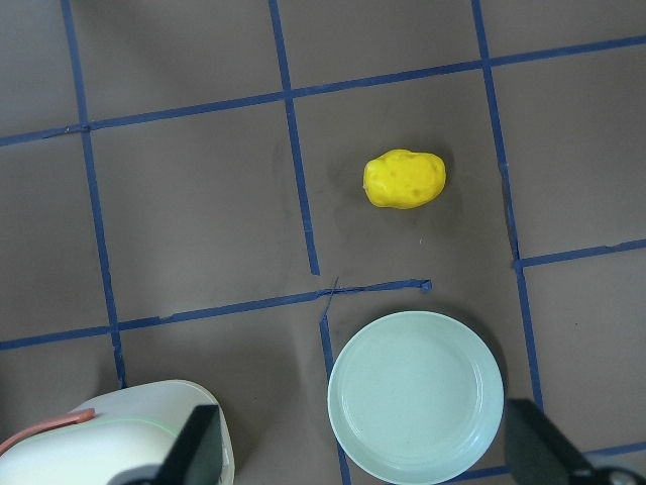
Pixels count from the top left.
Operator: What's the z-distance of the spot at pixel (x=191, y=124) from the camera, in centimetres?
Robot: around 55.4 centimetres
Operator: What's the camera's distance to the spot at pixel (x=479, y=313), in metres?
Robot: around 0.555 metres
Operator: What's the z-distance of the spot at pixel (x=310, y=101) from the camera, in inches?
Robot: around 21.8 inches
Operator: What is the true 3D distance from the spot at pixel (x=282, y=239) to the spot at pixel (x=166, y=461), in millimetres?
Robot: around 446 millimetres
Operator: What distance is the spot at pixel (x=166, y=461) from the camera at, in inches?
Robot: around 4.5 inches
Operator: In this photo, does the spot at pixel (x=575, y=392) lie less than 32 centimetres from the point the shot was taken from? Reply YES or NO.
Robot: NO
